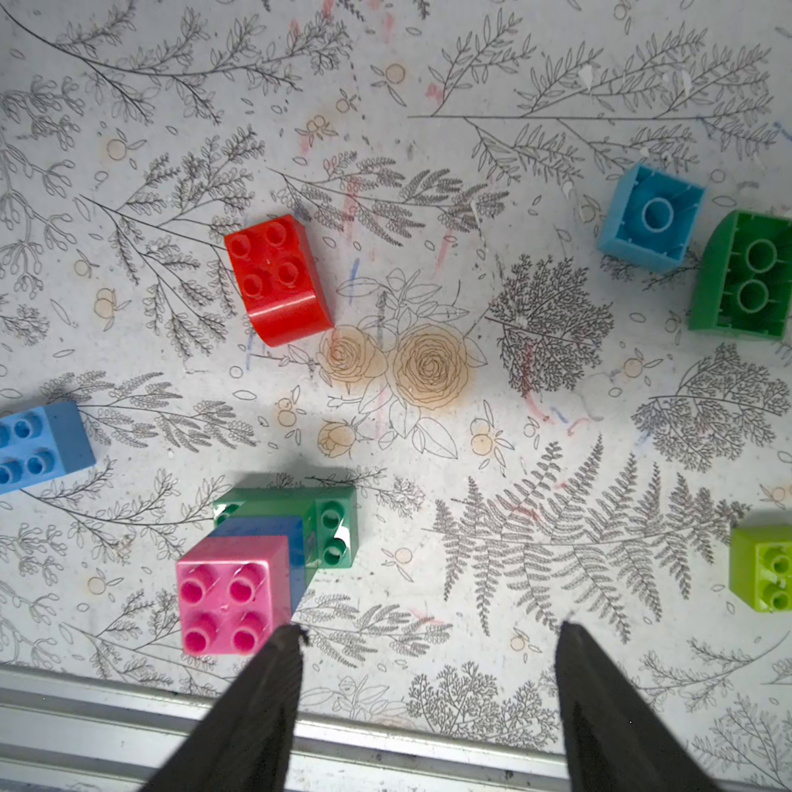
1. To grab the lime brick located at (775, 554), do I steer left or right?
right
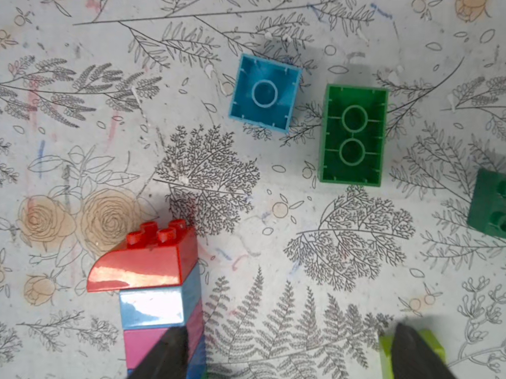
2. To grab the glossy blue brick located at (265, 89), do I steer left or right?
left
